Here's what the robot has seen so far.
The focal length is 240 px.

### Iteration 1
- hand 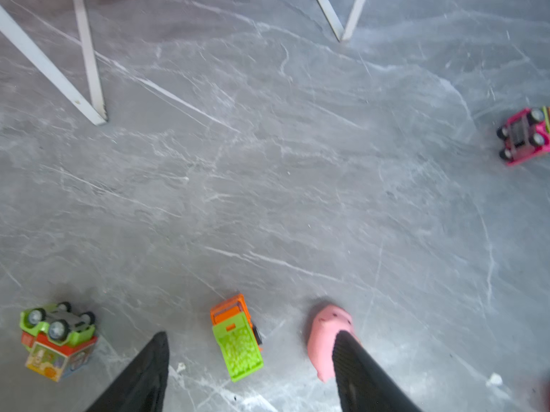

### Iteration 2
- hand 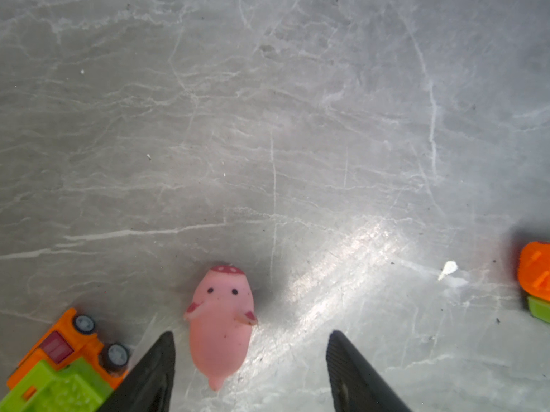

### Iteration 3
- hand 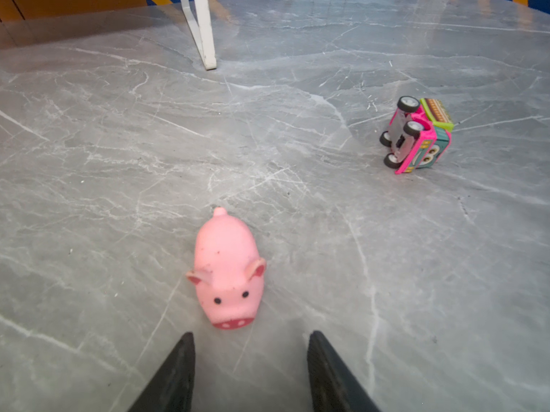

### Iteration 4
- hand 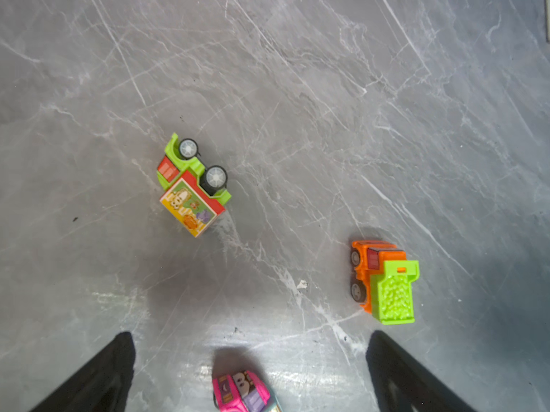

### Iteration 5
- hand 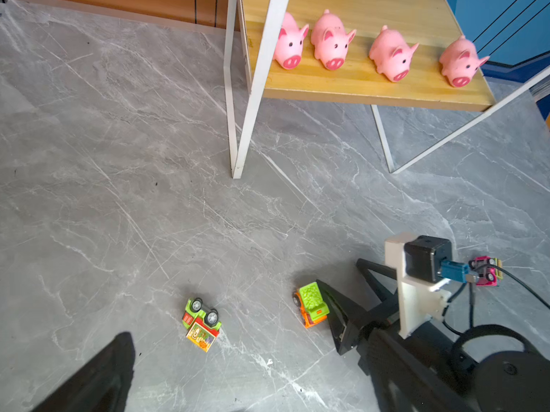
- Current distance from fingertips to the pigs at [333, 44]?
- roughly 241 mm
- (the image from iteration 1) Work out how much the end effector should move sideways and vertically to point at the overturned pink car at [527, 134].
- 252 mm to the right, 45 mm up
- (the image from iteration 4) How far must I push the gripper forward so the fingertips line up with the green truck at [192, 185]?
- roughly 65 mm
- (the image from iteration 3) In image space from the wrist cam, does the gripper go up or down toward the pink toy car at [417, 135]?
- up
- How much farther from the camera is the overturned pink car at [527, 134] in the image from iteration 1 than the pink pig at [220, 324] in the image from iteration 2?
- 110 mm
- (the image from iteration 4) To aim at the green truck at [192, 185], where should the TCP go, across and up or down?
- 32 mm to the left, 37 mm up
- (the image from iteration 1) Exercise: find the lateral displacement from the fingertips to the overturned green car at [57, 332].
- 139 mm to the left
